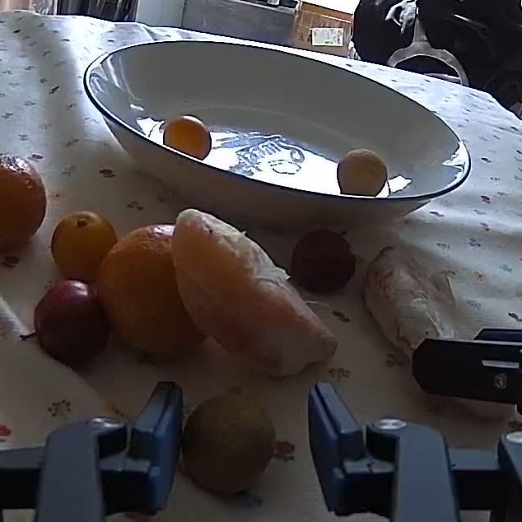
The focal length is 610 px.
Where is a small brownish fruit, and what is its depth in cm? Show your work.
Pixel: (228, 441)
Opposite edges: (201, 488), (253, 396)
Apparent span = √((253 − 201)² + (488 − 396)²) = 106 px
Physical span ≈ 2.9 cm
Depth = focal length × physical span ÷ apparent span = 610 × 2.9 ÷ 106 = 16.7 cm
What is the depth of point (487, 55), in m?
1.155
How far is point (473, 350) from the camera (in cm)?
17.4
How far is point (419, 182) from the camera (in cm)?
31.6
